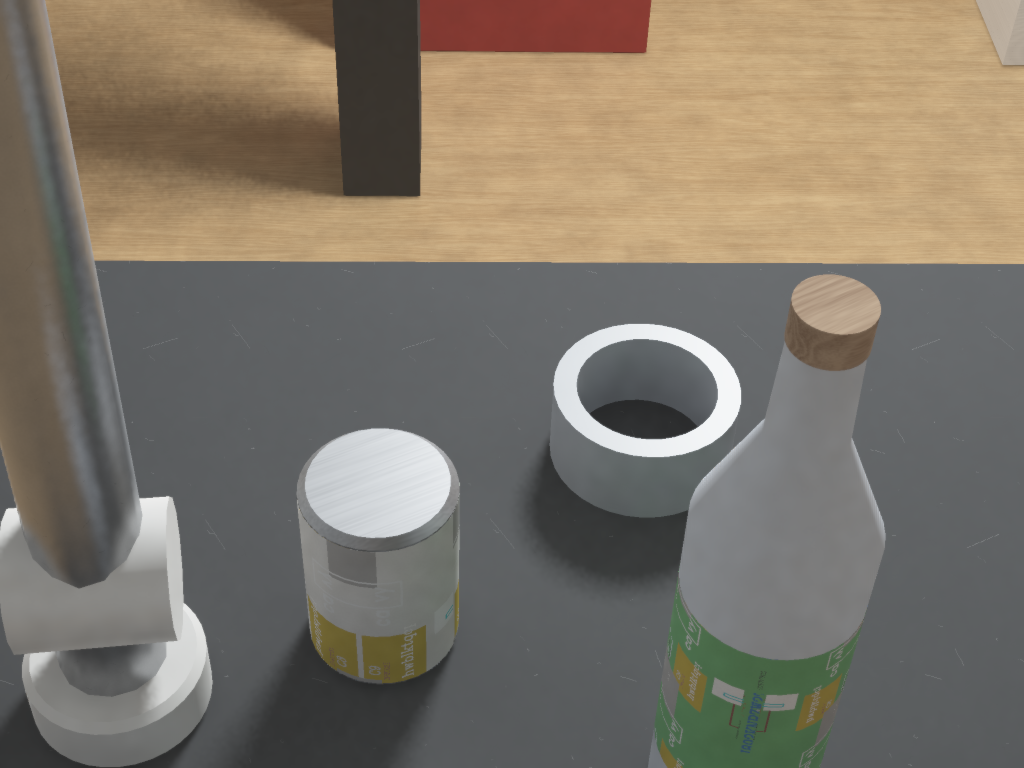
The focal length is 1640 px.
Q: Looking at this photo, is pixel 875,288 or the can at 380,554 farther from where the picture was taken?
A: That's pixel 875,288.
Q: Looking at this photo, is the bottle at 778,558 or pixel 727,122 farther from where the picture was taken?
A: That's pixel 727,122.
Q: Looking at this photo, is pixel 383,160 or pixel 1,176 farther from where the picture was taken?
A: That's pixel 383,160.
